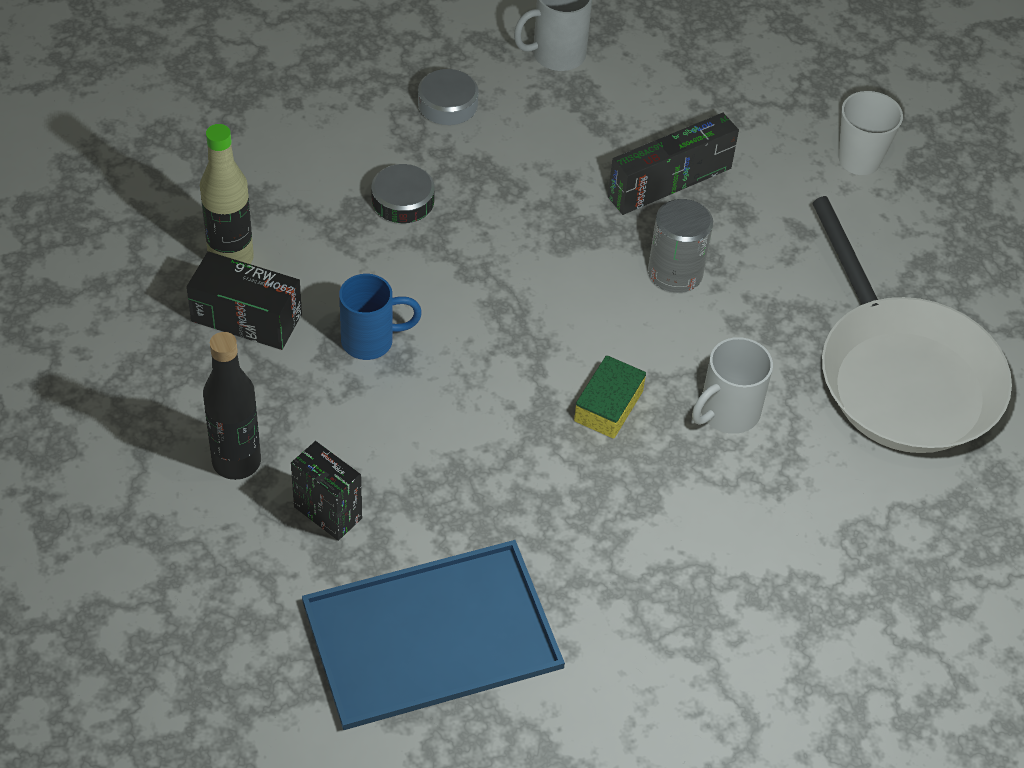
Input: Find the depth of the pan at (910, 364).
Output: 2.5 m
Input: distance from the pan at (910, 364) to the spot at pixel (979, 164)?
Output: 0.4 m
Input: If you stretched a string from the spot at pixel (881, 345) straight to the mug at (734, 386), how long would it be?
Output: 0.3 m
Input: In terms of distance from the camera, does the mug at (734, 386) exceed the spot at pixel (979, 164)? Reply YES or NO.
Output: NO
